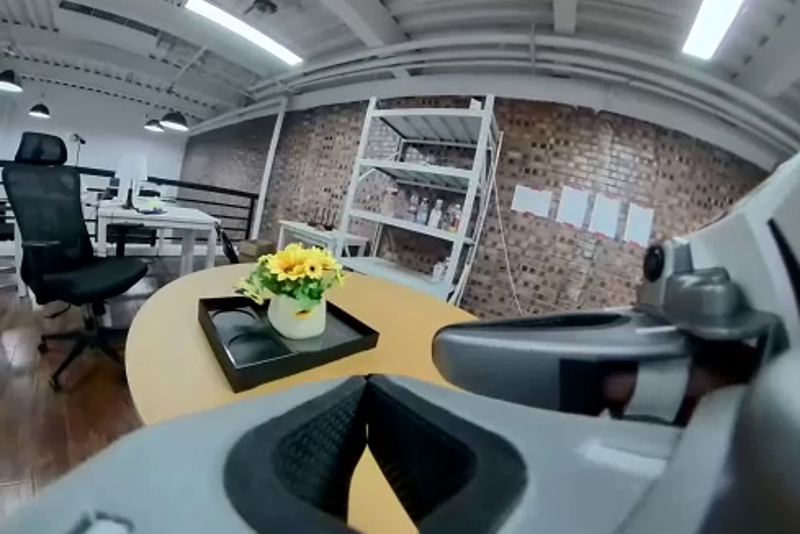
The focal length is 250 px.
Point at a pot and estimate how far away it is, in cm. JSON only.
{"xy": [296, 318], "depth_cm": 45.3}
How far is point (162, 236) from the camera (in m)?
2.685
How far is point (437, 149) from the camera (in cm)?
224.7
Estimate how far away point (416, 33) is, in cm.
200.6
